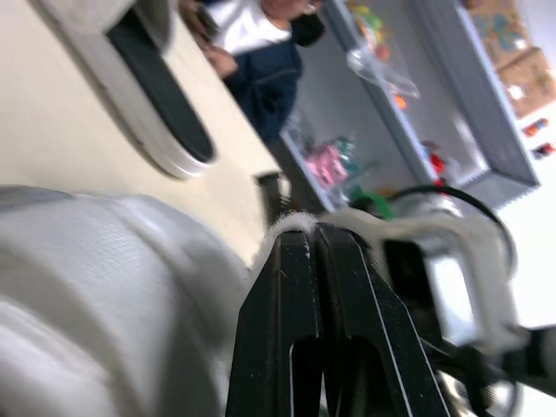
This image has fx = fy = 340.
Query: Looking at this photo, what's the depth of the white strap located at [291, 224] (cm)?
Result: 9.4 cm.
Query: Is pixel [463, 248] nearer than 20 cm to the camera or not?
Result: Yep.
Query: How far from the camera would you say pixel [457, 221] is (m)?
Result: 0.113 m.
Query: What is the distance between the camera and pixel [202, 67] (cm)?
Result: 57.3 cm.
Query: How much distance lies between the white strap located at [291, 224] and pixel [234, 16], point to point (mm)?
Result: 1089 mm.
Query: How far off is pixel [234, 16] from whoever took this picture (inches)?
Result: 39.6 in.
